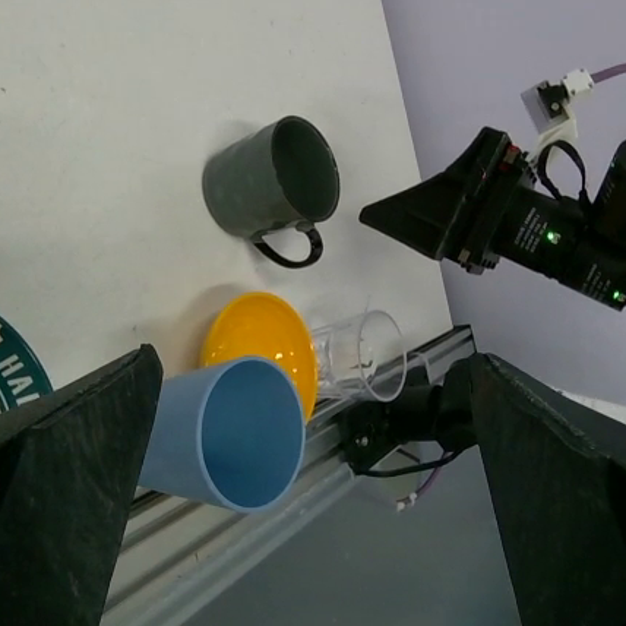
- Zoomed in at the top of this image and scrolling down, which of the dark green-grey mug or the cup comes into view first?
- The dark green-grey mug
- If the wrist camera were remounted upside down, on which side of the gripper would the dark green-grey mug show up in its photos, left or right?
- Right
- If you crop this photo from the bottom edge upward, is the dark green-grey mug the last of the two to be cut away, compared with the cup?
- Yes
